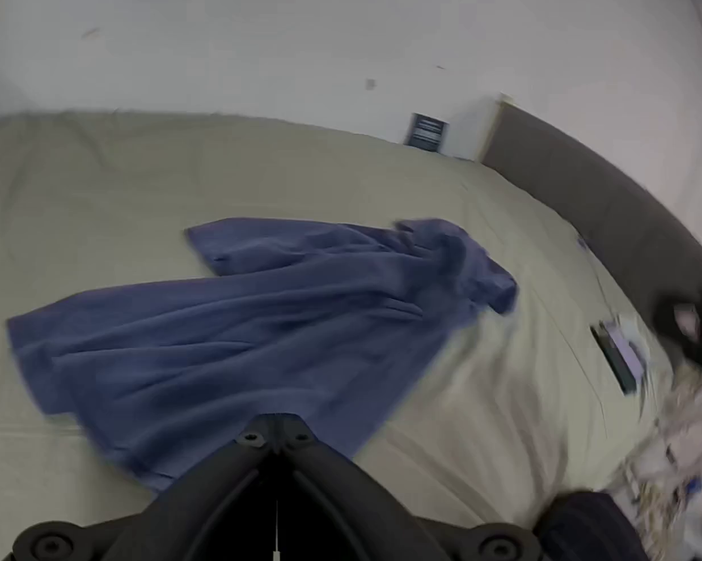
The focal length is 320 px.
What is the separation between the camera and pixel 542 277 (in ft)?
2.211

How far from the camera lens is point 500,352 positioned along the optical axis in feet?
1.387

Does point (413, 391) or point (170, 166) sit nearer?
point (413, 391)

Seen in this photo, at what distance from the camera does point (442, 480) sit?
0.256 m

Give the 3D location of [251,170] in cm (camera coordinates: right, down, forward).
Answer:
(-17.7, -20.5, 54.9)

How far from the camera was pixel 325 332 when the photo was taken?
0.312 metres

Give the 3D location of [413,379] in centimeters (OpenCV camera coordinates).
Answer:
(6.7, 10.2, 32.5)

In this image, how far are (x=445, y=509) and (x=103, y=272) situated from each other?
0.407m

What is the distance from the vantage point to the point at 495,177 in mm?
1183

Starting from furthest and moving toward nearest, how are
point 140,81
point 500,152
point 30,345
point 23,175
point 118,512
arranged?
point 500,152
point 140,81
point 23,175
point 30,345
point 118,512

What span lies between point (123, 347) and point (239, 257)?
0.165m

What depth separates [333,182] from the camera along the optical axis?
0.622 meters

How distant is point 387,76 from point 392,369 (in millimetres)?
1125

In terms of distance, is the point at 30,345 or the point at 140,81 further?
the point at 140,81

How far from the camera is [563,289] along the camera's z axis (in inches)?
26.81

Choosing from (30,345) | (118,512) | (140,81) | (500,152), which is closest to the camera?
(118,512)

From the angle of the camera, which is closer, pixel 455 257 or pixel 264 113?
pixel 455 257

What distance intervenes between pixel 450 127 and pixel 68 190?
1.396 meters

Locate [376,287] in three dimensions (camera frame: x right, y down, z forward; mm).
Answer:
(30, 8, 376)

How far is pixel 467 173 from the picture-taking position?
1101 mm

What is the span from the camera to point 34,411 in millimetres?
147

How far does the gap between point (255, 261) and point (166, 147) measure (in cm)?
38.4

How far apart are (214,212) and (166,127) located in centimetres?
40.5
